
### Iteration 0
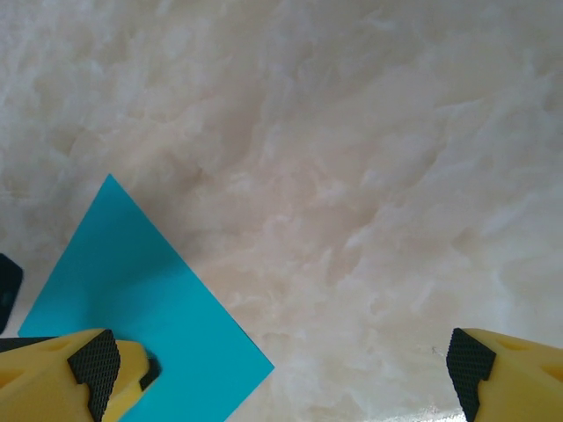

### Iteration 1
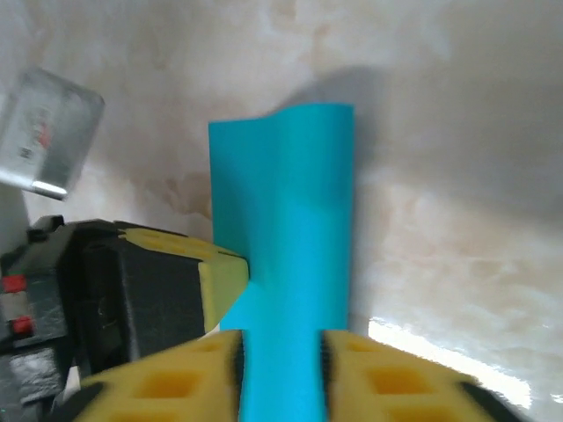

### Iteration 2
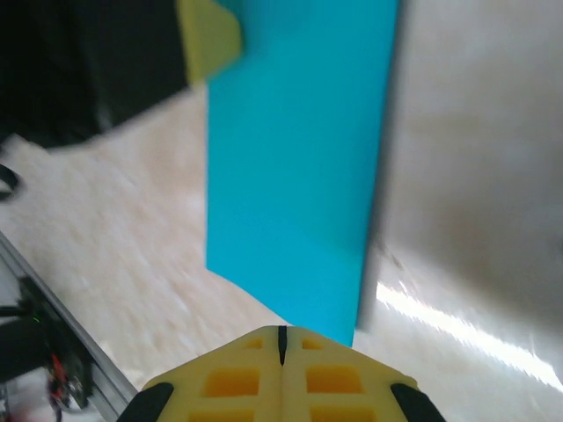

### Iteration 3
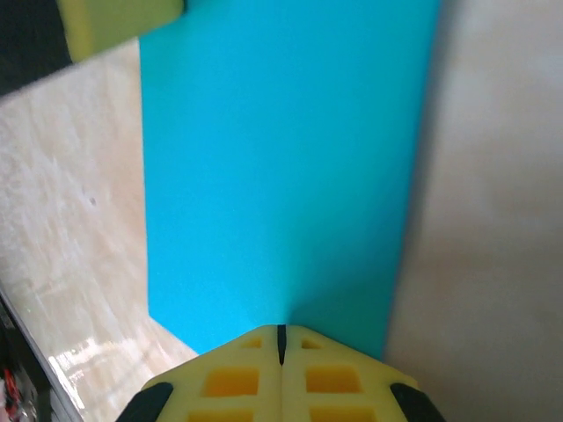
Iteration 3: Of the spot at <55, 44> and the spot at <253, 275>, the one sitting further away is the spot at <253, 275>.
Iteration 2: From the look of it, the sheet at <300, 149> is 14 centimetres from the camera.
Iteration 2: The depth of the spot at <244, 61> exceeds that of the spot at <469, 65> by 5 centimetres.
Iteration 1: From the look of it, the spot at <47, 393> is 11 centimetres from the camera.
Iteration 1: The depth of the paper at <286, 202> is 15 centimetres.
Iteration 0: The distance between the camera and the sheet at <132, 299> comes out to 27 centimetres.
